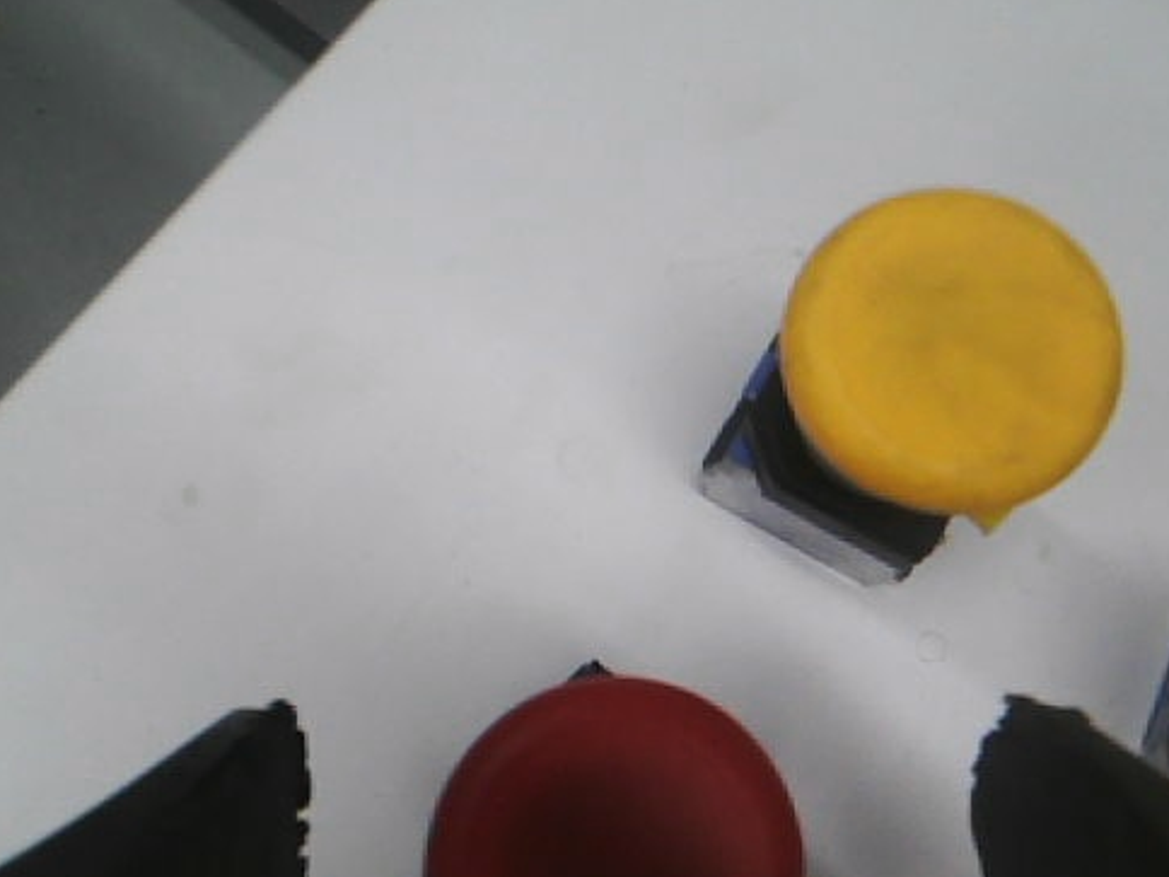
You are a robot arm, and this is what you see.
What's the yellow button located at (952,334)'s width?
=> The true width of the yellow button located at (952,334) is 3.7 cm.
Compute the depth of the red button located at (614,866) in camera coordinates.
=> As far as I can tell, the red button located at (614,866) is 11.9 cm from the camera.
